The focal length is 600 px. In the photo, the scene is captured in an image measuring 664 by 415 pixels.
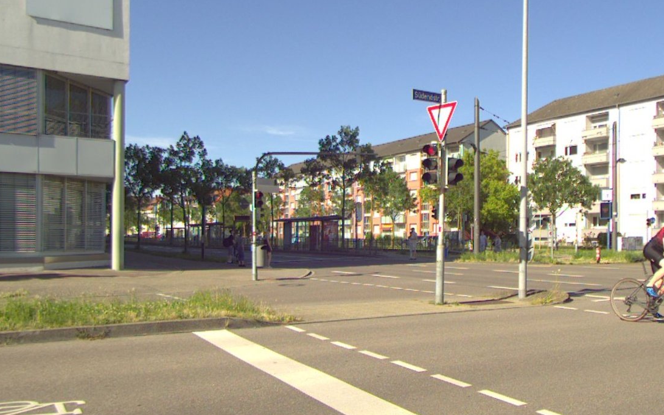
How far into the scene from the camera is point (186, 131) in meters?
37.9

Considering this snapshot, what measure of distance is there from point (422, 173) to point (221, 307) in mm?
4994

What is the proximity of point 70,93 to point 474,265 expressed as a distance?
62.0ft

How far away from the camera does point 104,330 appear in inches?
314

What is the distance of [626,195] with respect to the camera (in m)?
61.7

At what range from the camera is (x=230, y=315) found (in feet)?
29.1

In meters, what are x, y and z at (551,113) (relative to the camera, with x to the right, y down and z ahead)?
(25.99, -10.62, 70.34)

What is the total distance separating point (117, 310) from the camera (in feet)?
27.9

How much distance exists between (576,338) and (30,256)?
18.8 m

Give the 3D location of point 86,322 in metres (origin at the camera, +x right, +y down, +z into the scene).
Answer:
(-3.18, 1.44, 7.84)

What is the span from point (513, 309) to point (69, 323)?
736 cm

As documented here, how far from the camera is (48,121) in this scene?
21.7 meters

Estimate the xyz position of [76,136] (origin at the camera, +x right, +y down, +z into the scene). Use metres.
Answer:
(-9.13, -2.41, 21.87)

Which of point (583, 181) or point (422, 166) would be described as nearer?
point (422, 166)

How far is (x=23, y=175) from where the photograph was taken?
21153 millimetres

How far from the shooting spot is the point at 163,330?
8296mm

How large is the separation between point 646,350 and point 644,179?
197 feet

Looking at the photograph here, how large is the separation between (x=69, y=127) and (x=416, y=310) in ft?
70.1

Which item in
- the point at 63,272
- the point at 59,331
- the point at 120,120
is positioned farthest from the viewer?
the point at 120,120

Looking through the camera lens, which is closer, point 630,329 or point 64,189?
point 630,329

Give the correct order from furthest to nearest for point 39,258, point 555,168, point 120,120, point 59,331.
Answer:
point 555,168 > point 120,120 > point 39,258 > point 59,331

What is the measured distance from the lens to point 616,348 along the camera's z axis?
725cm
